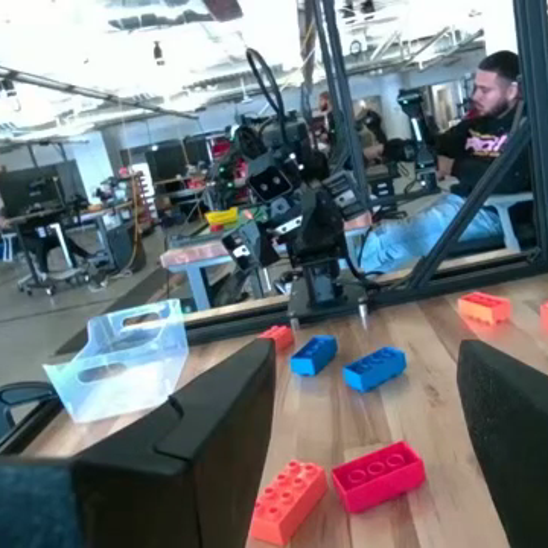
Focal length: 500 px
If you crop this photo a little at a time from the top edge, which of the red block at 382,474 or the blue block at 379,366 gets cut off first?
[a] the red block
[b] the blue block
[b] the blue block
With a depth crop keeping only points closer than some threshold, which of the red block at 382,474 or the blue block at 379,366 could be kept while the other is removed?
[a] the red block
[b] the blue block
[a] the red block
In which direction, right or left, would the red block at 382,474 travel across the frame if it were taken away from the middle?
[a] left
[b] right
[b] right
